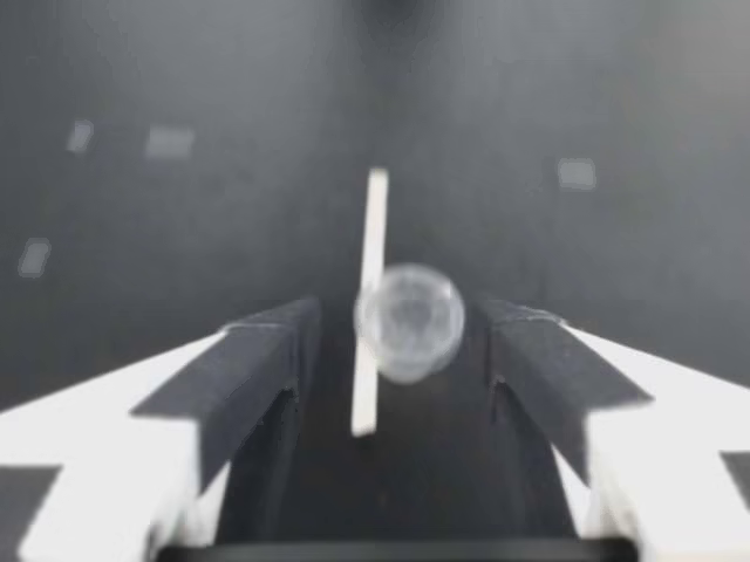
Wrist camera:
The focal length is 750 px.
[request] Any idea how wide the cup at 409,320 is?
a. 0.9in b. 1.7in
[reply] b.
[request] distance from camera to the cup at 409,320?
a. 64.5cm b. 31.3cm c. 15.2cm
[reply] b.
